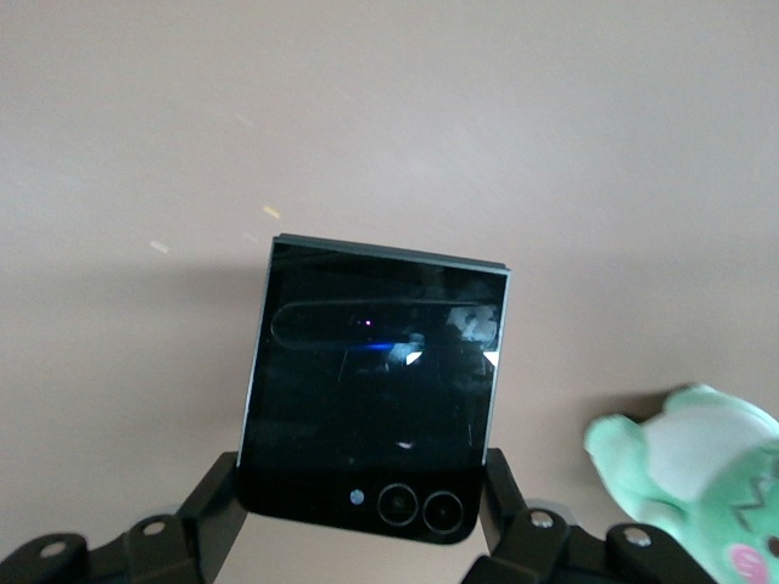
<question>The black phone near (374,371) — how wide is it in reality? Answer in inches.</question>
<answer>2.7 in.</answer>
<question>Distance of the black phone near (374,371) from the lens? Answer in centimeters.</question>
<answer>13.4 cm.</answer>
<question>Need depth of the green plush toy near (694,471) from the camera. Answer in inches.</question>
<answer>10.3 in.</answer>
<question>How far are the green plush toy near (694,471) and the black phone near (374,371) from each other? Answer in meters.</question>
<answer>0.229 m.</answer>
